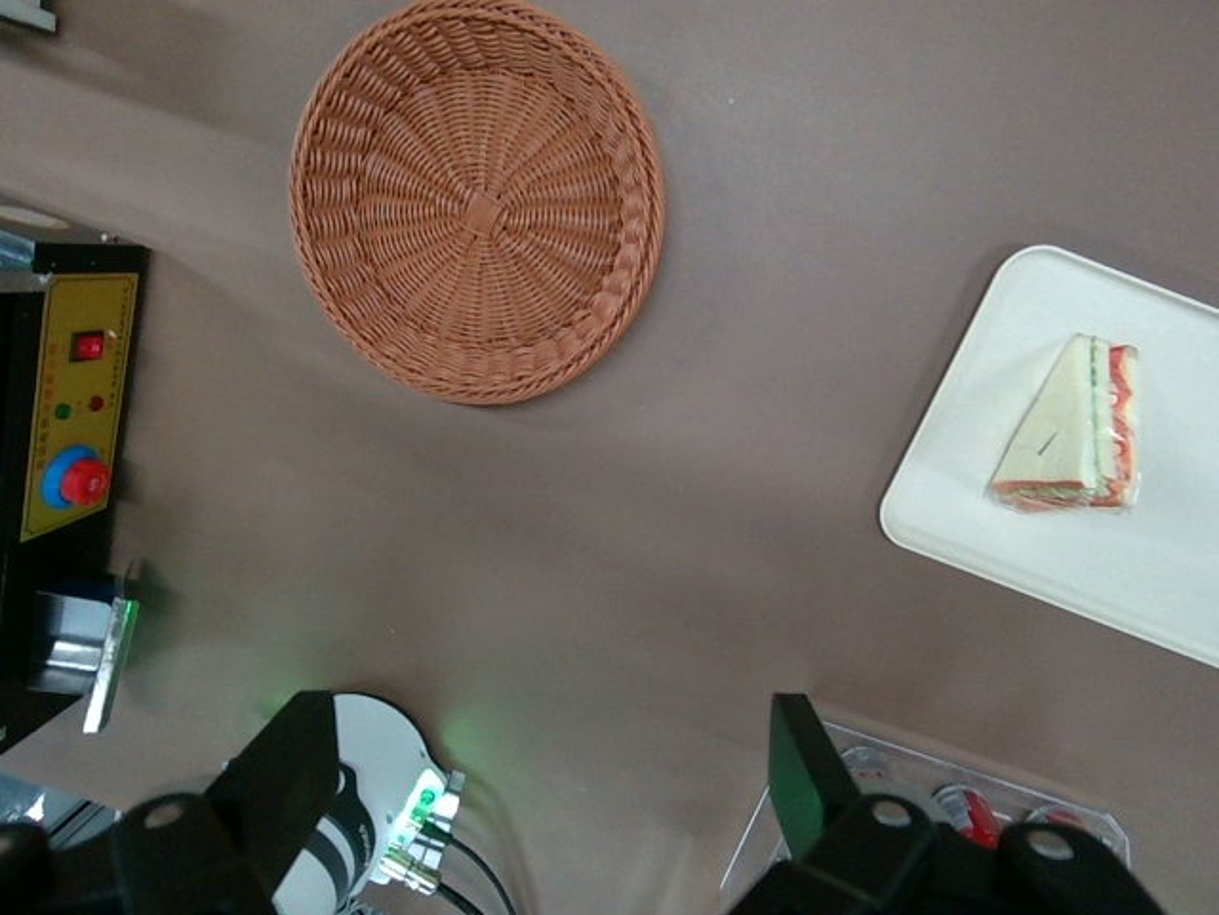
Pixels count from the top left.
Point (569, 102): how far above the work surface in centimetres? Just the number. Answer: 1.7
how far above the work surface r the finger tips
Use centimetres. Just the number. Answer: 48.8
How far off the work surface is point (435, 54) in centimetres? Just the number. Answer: 2.9
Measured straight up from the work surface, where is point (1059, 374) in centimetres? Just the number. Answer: 1.5
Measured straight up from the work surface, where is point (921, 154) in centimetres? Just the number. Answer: 0.0
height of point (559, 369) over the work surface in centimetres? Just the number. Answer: 5.4
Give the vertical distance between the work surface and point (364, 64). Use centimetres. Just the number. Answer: 4.6
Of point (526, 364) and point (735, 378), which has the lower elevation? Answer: point (735, 378)
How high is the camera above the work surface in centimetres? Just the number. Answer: 63.0
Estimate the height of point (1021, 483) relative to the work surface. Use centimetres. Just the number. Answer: 4.5
